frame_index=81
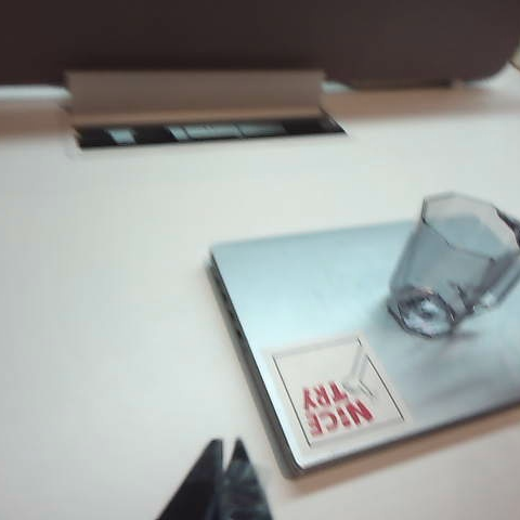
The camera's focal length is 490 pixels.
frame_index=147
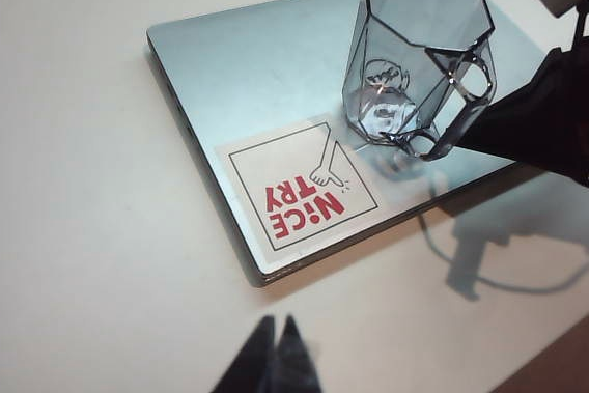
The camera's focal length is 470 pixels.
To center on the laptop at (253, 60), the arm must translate left.
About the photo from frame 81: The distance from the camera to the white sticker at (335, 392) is 0.367 m.
